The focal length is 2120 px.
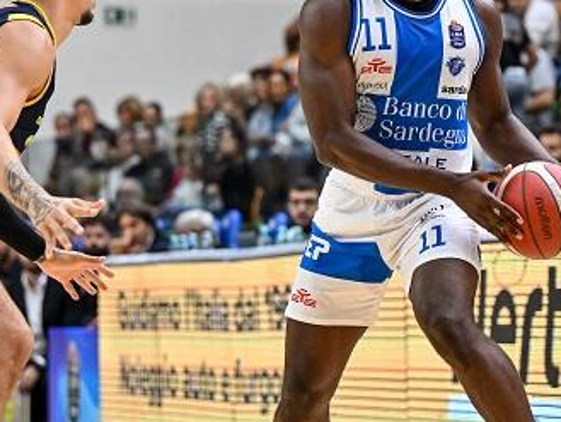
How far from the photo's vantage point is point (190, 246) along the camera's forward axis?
15.6m

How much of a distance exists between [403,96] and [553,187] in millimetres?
669

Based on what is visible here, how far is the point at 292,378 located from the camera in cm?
733

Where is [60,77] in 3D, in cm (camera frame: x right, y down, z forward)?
(-277, -167, 2668)

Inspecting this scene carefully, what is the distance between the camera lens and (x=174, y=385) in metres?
13.9

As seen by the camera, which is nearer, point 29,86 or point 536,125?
point 29,86

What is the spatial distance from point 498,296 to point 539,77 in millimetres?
7056

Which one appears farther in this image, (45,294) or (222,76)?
(222,76)

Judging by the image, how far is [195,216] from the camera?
16.9 metres

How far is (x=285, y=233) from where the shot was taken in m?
14.9

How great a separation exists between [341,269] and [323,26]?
2.66 ft

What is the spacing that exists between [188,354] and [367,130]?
6790 mm

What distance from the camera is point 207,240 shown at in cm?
1578

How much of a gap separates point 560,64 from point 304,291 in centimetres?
1153

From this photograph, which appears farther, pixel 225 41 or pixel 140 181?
pixel 225 41

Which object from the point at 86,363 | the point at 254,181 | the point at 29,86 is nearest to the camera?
the point at 29,86

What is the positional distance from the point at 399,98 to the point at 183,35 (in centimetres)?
2012

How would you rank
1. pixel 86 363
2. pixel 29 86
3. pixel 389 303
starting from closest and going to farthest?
pixel 29 86 → pixel 389 303 → pixel 86 363

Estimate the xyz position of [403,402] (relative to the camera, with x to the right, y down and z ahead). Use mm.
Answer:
(667, 1037, 11521)

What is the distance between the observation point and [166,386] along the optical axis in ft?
45.9

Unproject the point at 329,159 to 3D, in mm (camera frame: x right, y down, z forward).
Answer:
(161, -167, 6924)

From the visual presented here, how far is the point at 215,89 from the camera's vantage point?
836 inches

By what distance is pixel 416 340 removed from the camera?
37.4ft
